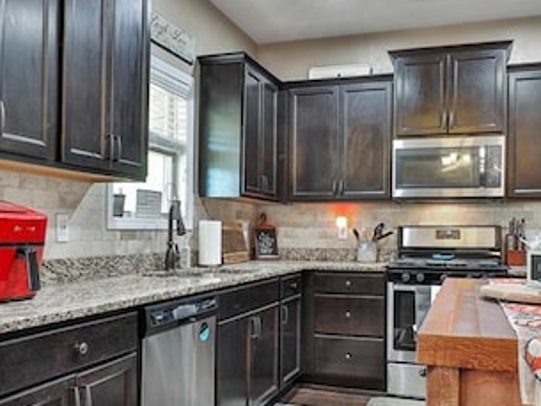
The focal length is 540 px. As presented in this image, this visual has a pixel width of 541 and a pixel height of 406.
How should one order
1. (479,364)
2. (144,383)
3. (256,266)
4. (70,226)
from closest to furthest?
(479,364) → (144,383) → (70,226) → (256,266)

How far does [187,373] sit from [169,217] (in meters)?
1.13

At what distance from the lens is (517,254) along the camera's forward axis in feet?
13.9

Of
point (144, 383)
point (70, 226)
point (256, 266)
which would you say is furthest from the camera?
point (256, 266)

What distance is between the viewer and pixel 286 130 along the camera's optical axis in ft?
15.7

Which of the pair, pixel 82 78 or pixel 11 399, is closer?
pixel 11 399

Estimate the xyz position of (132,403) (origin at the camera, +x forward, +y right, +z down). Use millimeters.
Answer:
(2112, -547, 797)

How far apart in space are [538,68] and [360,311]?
231cm

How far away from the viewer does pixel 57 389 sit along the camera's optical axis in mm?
1737

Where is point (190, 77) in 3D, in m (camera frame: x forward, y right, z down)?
(3.96, -0.57, -0.90)

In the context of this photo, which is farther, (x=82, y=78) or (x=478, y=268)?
(x=478, y=268)

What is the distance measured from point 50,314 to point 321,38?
4010 mm

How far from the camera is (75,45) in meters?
2.35

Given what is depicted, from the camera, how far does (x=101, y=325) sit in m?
1.96

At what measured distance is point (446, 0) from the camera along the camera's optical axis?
4147 mm

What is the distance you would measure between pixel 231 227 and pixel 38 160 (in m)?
2.34

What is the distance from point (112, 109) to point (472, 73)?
2.86 meters

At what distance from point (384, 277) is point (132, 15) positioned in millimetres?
2537

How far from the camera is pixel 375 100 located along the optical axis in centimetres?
455

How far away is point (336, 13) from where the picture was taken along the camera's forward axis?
14.7 ft

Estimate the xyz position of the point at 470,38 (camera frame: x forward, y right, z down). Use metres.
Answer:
(4.59, 1.71, -1.39)

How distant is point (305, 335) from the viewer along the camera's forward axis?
13.8 feet

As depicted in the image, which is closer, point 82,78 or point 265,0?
point 82,78
